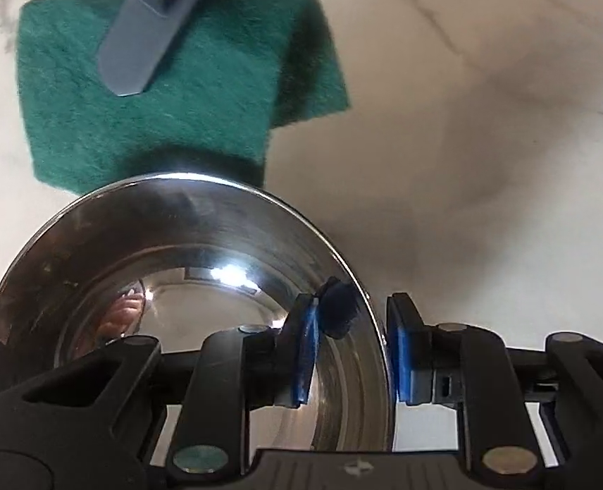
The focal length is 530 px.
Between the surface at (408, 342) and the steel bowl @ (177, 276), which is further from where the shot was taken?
steel bowl @ (177, 276)
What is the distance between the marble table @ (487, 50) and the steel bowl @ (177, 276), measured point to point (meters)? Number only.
0.182
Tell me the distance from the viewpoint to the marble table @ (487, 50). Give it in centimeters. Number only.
23.7
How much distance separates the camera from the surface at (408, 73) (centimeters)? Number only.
24.0
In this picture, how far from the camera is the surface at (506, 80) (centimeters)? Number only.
23.0
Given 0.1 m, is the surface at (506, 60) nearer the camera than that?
no
